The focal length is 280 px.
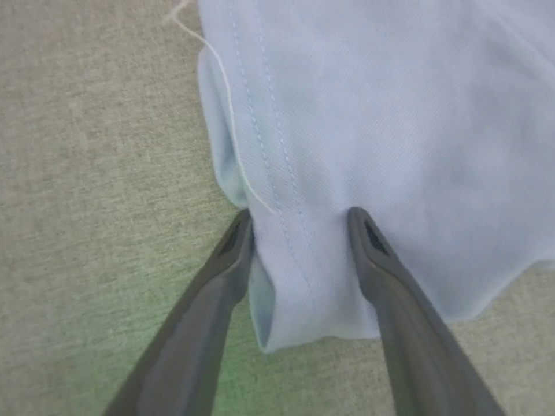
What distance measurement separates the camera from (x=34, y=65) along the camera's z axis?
9.9 cm

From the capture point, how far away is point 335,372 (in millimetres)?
89

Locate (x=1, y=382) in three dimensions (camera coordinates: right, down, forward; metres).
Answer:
(-0.092, 0.058, 0.094)

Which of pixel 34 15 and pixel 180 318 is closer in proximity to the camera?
pixel 180 318

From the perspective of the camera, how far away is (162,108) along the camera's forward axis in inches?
3.72

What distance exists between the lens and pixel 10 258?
9.5 centimetres

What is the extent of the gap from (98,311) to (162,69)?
8.2 cm

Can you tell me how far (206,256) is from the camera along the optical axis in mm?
91

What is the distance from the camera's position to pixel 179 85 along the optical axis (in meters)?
0.095

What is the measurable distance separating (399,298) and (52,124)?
0.398ft

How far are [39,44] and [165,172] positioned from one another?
68mm

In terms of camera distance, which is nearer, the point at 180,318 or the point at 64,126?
the point at 180,318

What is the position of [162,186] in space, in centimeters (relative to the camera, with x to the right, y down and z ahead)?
(-3.7, -0.7, 9.3)

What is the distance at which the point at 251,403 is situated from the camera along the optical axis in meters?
0.090

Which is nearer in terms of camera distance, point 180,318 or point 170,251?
point 180,318

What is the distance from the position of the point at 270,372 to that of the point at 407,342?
4.7 cm

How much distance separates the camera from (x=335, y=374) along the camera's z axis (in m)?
0.089
